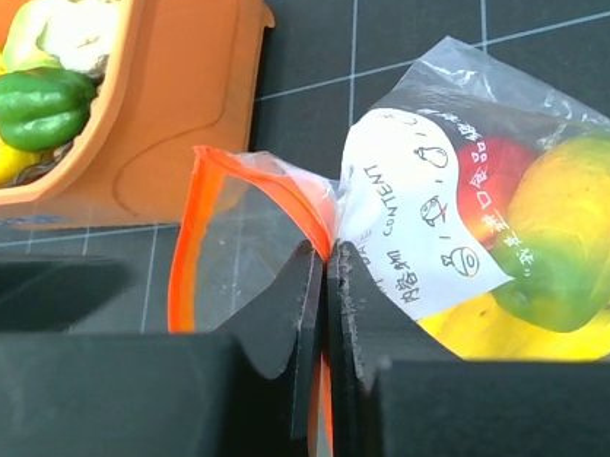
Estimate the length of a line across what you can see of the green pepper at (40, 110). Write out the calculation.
Real size ≈ 7.4 cm
Endpoints: (40, 67), (40, 151)
Size in the image = 151 − 67 = 84 px
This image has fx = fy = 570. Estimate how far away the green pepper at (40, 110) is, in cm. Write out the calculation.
Distance from the camera = focal length × real size ÷ size in the image = 570 × 7.4 ÷ 84 = 50.2 cm
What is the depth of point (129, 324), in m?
0.520
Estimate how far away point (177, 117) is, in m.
0.400
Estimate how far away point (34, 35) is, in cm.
49.1
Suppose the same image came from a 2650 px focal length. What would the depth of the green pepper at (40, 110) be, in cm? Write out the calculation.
Distance from the camera = focal length × real size ÷ size in the image = 2650 × 7.4 ÷ 84 = 233.5 cm
